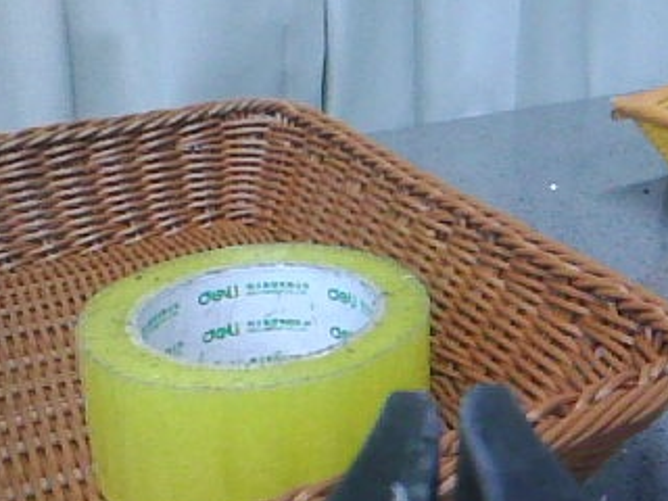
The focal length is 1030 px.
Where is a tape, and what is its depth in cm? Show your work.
Position in the image: (241, 366)
Endpoints: (87, 420), (426, 315)
Apparent span = √((426 − 87)² + (420 − 315)²) = 355 px
Physical span ≈ 10.5 cm
Depth = focal length × physical span ÷ apparent span = 1030 × 10.5 ÷ 355 = 30.5 cm
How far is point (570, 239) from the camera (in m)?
0.55
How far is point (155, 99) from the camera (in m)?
0.66
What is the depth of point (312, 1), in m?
0.68
